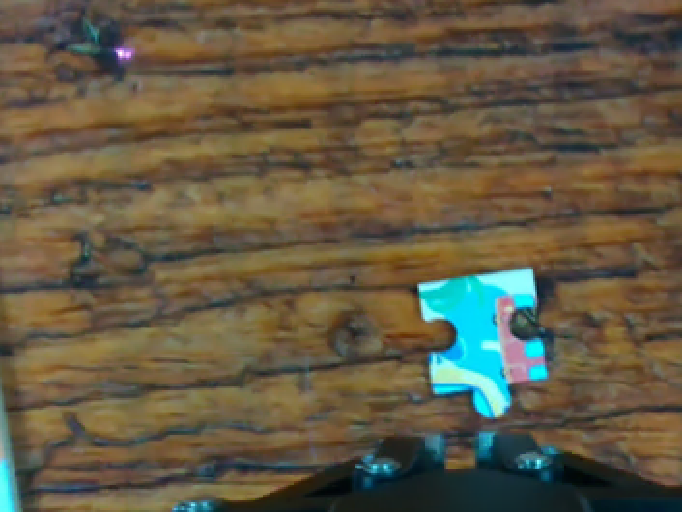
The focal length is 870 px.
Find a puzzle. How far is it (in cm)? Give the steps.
Position in the image: (491, 360)
Opposite edges: (476, 277), (494, 417)
Apparent size = sqrt((494 - 476)^2 + (417 - 277)^2) = 141 px
True size ≈ 5.1 cm
Distance from the camera = focal length * true size / apparent size = 870 * 5.1 / 141 = 31.5 cm
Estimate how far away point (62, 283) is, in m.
0.309
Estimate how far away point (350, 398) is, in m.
0.314
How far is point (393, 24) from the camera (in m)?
0.308
